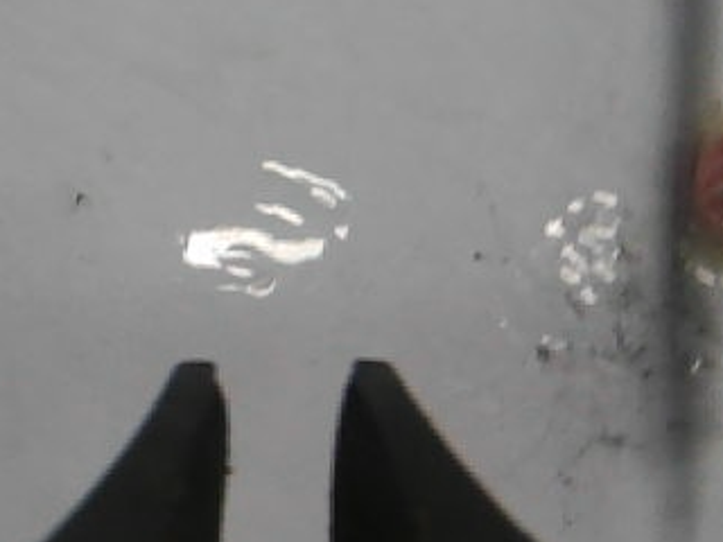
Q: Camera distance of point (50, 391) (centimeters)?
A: Maybe 21 centimeters.
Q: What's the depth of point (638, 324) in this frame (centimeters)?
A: About 27 centimeters.
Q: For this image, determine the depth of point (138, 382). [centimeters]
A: Around 22 centimeters.
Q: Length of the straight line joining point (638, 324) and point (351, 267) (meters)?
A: Close to 0.07 meters.
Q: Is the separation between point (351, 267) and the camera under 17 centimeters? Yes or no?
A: No
